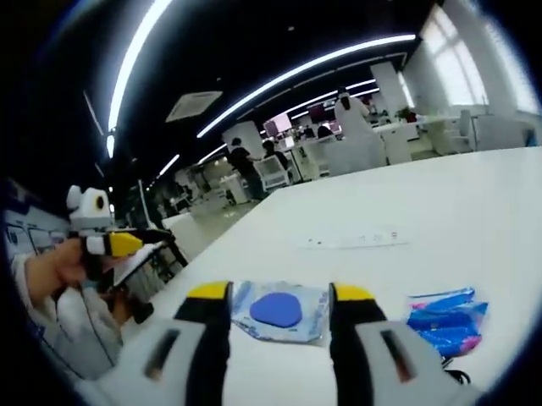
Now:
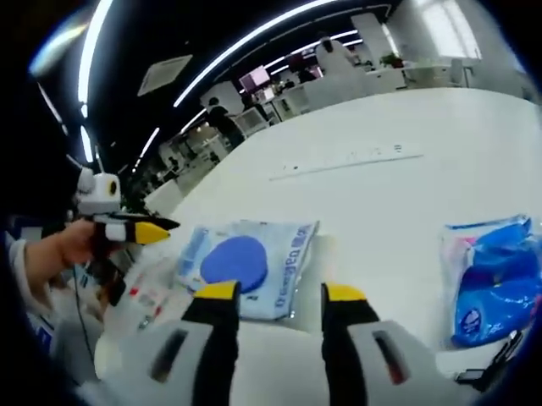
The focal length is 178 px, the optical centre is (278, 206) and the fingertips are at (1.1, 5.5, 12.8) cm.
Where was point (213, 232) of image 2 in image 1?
[259, 285]
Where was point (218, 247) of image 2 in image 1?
[264, 297]
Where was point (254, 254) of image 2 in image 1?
[292, 304]
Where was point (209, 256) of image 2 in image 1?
[256, 302]
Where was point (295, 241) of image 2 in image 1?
[321, 299]
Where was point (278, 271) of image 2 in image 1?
[310, 316]
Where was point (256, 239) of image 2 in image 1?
[293, 296]
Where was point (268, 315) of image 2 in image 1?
[303, 338]
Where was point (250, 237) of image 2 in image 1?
[289, 294]
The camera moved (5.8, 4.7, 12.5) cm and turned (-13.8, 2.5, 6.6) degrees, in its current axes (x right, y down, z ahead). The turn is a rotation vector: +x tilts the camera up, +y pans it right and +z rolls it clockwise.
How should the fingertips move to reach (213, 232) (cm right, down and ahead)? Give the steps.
Match in image 1: (259, 285)
Lens distortion: small
Corrected for the turn = (259, 285) rotated by (13.8, -2.5, -6.6) degrees = (259, 240)
Parallax in x = 259 − 213 = 46 px
Pixels from centre = 259 − 278 = -19 px
Depth = (focal length × move right − pixels from centre × move ahead) / parallax = (178 × 5.8 − (-19) × 12.5) / 46 = (1032.4 − (-237.5)) / 46 = 1269.9 / 46 = 27.6 cm
Right of the camera ≈ -10.6 cm
Down from the camera ≈ 4.2 cm
From the fingertips = (right, down, depth) − fingertips = (-10.6, 4.2, 27.6) − (1.1, 5.5, 12.8) = (-11.7, -1.3, 14.8) cm
Between the fingers? no
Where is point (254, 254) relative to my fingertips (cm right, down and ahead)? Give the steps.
Match in image 1: (292, 304)
Lens distortion: too large to triangulate
Depth ≈ 19.8 cm
Right of the camera ≈ -2.8 cm
Down from the camera ≈ 5.5 cm
From the fingertips = (right, down, depth) − fingertips = (-2.8, 5.5, 19.8) − (1.1, 5.5, 12.8) = (-3.9, 0.0, 7.0) cm
Between the fingers? no
